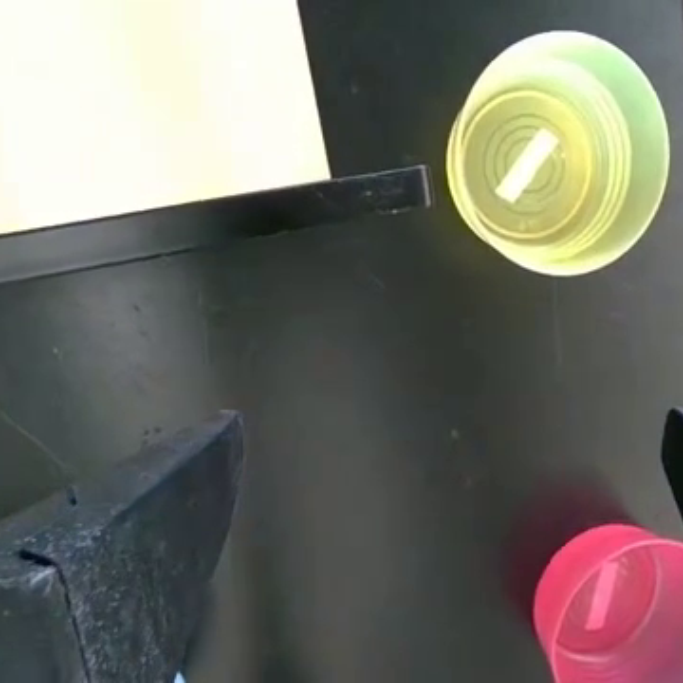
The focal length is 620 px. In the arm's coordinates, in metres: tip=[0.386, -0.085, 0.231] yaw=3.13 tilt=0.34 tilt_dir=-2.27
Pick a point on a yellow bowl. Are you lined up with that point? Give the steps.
Yellow bowl: at (556, 152)
Where the gripper would land: (337, 338)
Error right in the picture ~ 0.124 m
Error up in the picture ~ 0.101 m
Picture right, in the arm's axes = (cos(yaw), sin(yaw)) = (cos(3.13), sin(3.13)) = (-1.000, 0.012)
Picture up, in the arm's axes = (-sin(yaw), cos(yaw)) = (-0.012, -1.000)
Move = error right * picture right + error up * picture up = 0.124 * (-1.000, 0.012) + 0.101 * (-0.012, -1.000) = (-0.125, -0.100) m
Target = tip + move = (0.386, -0.085) + (-0.125, -0.100) = (0.261, -0.185) m
Distance to move = sqrt((-0.125)**2 + (-0.100)**2) = 0.160 m
Lined up (within 0.02 m)? 0.160 >= 0.02, so no
